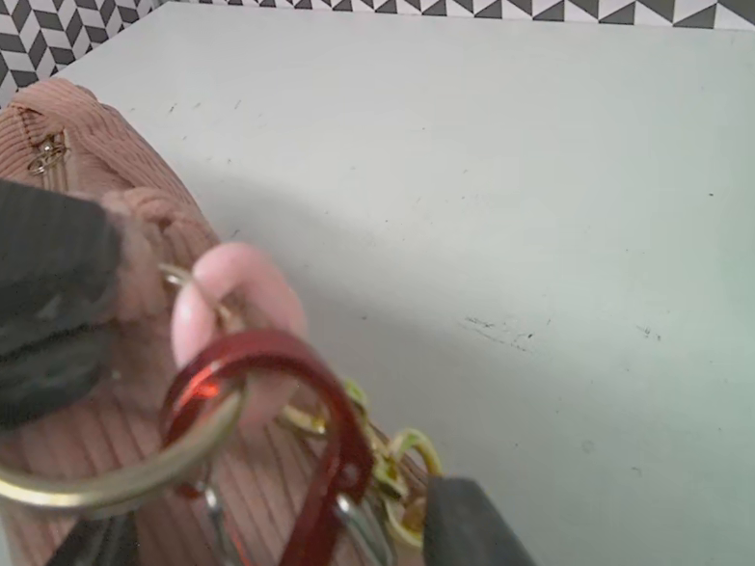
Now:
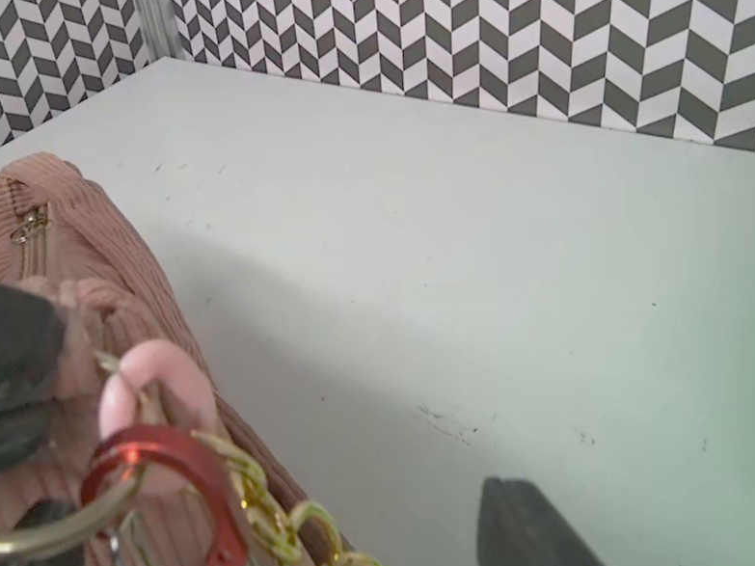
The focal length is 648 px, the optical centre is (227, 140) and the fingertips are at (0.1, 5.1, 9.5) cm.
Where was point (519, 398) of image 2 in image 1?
[574, 301]
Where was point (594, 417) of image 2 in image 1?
[658, 313]
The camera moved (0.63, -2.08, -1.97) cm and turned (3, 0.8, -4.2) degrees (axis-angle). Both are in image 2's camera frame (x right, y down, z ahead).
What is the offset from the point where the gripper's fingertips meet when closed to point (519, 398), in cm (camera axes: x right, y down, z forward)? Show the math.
Same point in image 1: (574, 301)
Lens distortion: small, but non-square pixels can throw off triangulation
Estimated depth ≈ 29.4 cm
Right of the camera ≈ 13.1 cm
Down from the camera ≈ 10.9 cm
From the fingertips = (right, down, depth) - fingertips = (13.1, 10.9, 29.4) - (0.1, 5.1, 9.5) = (13.0, 5.8, 19.9) cm
Between the fingers? no
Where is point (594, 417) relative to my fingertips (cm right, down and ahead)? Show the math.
Same point in image 1: (658, 313)
Lens distortion: small
With the camera's turn undone = (658, 313) rotated by (-3, -0.8, 4.2) degrees = (637, 379)
Shift in x = 637 - 594 = 43 px
Pixels from centre = 637 - 227 = 410 px
Depth = (focal length × move right - pixels from centre × move ahead) / shift = (648 × 0.63 - 410 × (-1.97)) / 43 = (408.24 - (-807.7)) / 43 = 1215.94 / 43 = 28.3 cm
Right of the camera ≈ 15.9 cm
Down from the camera ≈ 11.3 cm
From the fingertips = (right, down, depth) - fingertips = (15.9, 11.3, 28.3) - (0.1, 5.1, 9.5) = (15.8, 6.2, 18.8) cm
Between the fingers? no
